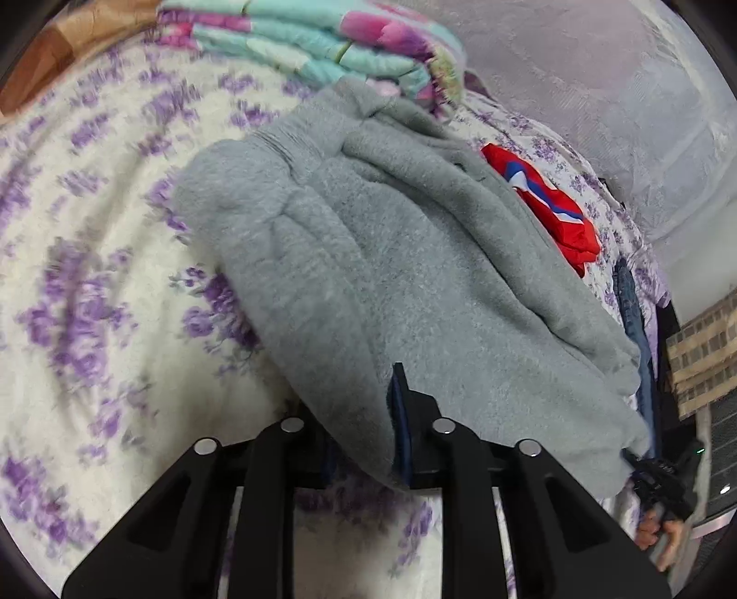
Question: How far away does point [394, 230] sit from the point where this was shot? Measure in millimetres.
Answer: 154

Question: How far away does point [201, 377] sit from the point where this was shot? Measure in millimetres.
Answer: 102

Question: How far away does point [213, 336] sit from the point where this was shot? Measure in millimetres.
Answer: 112

